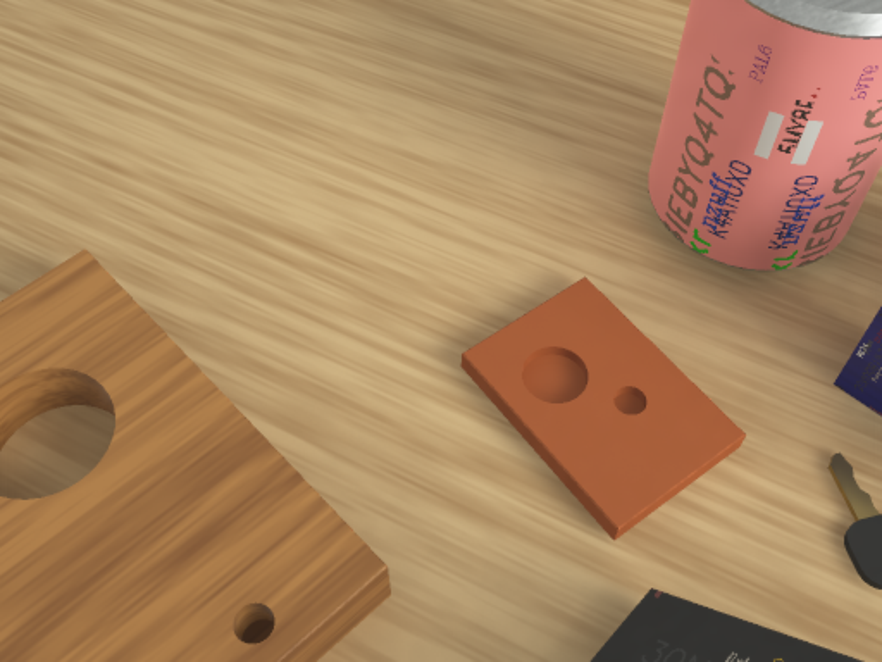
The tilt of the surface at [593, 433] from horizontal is 0°.
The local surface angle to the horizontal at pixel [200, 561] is 0°.
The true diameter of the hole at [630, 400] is 0.01 m.
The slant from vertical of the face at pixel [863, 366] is 0°.
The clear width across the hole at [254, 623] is 0.01 m.
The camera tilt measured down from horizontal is 56°.
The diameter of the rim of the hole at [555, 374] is 0.02 m.
